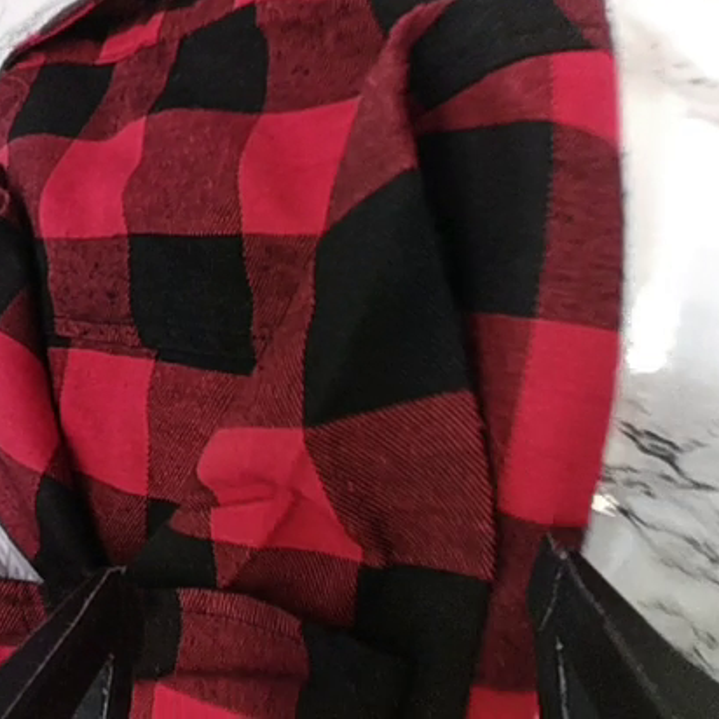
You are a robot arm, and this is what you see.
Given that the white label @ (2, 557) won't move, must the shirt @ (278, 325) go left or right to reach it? Left
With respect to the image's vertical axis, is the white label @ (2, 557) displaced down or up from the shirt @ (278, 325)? Down
